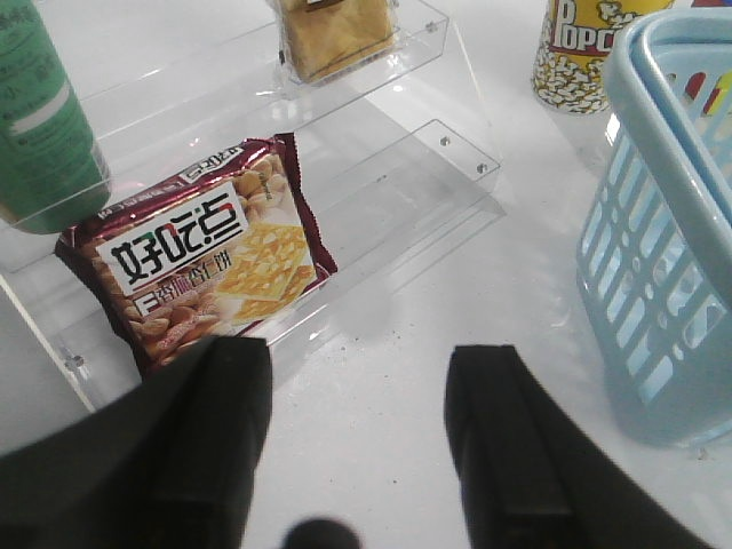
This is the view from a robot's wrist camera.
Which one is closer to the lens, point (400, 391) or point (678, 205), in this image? point (678, 205)
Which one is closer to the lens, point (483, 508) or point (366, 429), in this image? point (483, 508)
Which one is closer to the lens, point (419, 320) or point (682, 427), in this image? point (682, 427)
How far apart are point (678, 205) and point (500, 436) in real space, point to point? roughly 208 mm
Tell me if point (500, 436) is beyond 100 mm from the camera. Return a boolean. false
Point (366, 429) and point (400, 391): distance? roughly 35 mm
